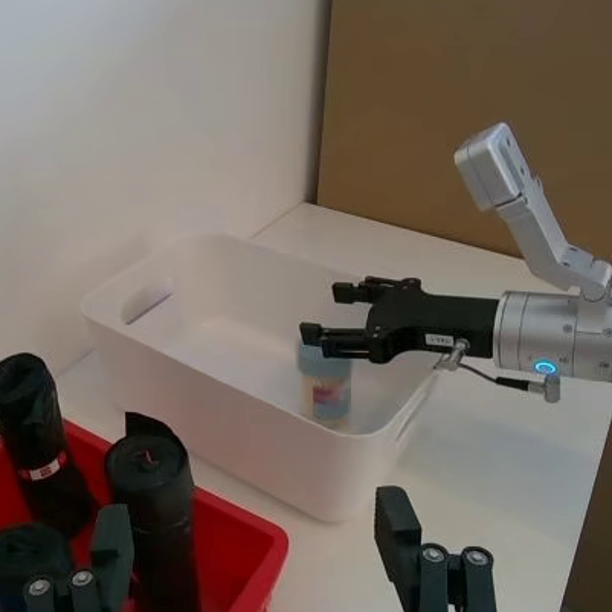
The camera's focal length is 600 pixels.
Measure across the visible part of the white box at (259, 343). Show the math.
Real size ≈ 21.9 cm
Edges: (200, 455), (304, 259)
Apparent size = √((304 - 200)² + (455 - 259)²) = 222 px
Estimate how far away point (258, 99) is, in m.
0.800
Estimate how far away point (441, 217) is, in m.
0.879
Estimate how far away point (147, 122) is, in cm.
63.6
